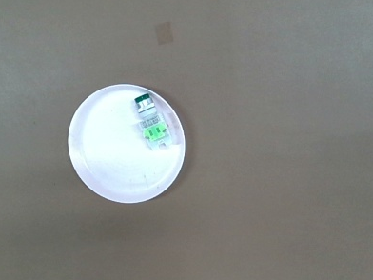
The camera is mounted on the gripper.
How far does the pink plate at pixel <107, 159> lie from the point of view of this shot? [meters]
approx. 0.591 m
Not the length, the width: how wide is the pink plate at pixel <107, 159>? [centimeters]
approx. 18.5 cm
